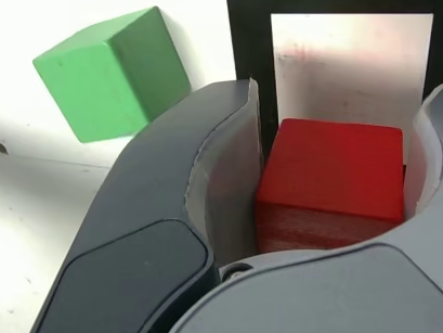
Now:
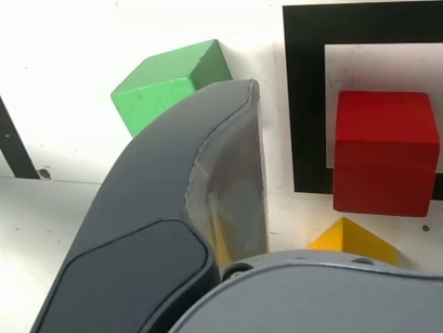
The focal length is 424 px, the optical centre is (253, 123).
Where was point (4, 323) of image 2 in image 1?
out of view
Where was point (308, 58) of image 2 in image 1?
[254, 29]
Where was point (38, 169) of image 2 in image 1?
out of view
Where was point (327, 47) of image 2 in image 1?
[274, 16]
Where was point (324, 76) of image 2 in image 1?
[272, 50]
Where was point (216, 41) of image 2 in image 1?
[155, 9]
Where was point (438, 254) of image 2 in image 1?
hidden
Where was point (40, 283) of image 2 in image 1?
[9, 262]
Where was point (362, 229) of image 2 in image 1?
hidden
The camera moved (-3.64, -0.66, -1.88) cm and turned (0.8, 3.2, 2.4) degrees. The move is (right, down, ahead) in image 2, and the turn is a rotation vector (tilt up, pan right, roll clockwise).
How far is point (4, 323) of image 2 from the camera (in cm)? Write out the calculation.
Same point in image 1: out of view, so can't triangulate
Depth by eye ≈ 40.8 cm
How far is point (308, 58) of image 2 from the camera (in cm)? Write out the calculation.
Same point in image 1: (254, 29)
Lens distortion: small
With the camera's turn undone = (254, 29) rotated by (-0.8, -3.2, -2.4) degrees = (227, 36)
Disparity in x = 227 − 308 = -81 px
Pixels from centre = 227 − 253 = -26 px
Depth = (focal length × move right − pixels from centre × move ahead) / disparity = (424 × (-3.64) − (-26) × (-1.88)) / (-81) = (-1543.36 − 48.88) / (-81) = -1592.24 / (-81) = 19.7 cm
